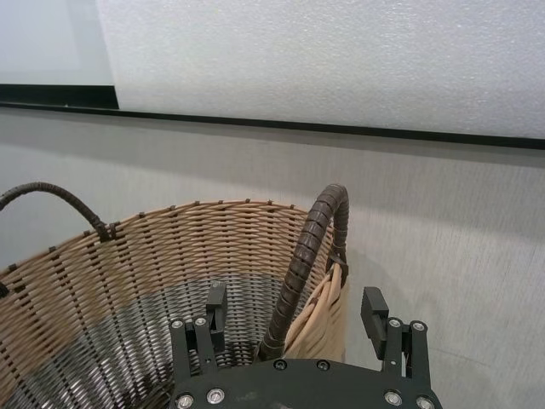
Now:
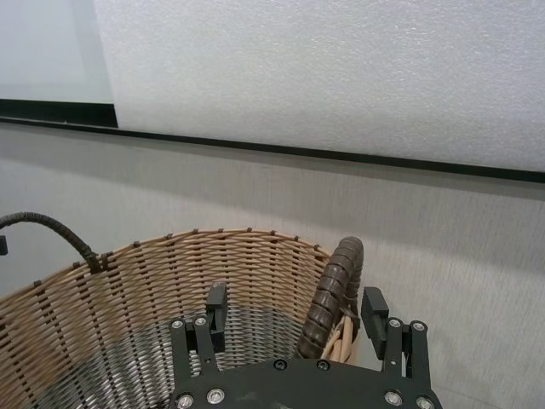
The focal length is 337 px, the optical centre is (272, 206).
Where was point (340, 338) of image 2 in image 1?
[329, 280]
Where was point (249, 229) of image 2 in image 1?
[248, 200]
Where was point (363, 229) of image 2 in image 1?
[355, 199]
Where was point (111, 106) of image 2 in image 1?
[112, 87]
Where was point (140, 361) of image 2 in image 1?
[148, 326]
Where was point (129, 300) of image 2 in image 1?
[136, 268]
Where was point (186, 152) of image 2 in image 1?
[186, 131]
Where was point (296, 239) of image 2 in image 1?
[292, 207]
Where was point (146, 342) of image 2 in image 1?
[153, 307]
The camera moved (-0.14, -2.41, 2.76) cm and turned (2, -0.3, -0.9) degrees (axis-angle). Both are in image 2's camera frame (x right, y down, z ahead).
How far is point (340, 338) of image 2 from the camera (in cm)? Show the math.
In image 1: (329, 280)
Lens distortion: small
With the camera's turn undone = (329, 280) rotated by (-2, 0.3, 0.9) degrees = (330, 293)
Parallax in y = 293 - 338 = -45 px
Pixels from centre = 293 - 206 = 87 px
Depth = (focal length * move down - pixels from centre * move ahead) / parallax = (337 * (-2.41) - 87 * 2.76) / (-45) = (-812.17 - 240.12) / (-45) = -1052.29 / (-45) = 23.4 cm
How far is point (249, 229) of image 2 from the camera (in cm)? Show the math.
In image 1: (248, 200)
Lens distortion: small
With the camera's turn undone = (248, 200) rotated by (-2, 0.3, 0.9) degrees = (250, 211)
Parallax in y = 211 - 229 = -18 px
Pixels from centre = 211 - 206 = 5 px
Depth = (focal length * move down - pixels from centre * move ahead) / parallax = (337 * (-2.41) - 5 * 2.76) / (-18) = (-812.17 - 13.8) / (-18) = -825.97 / (-18) = 45.9 cm
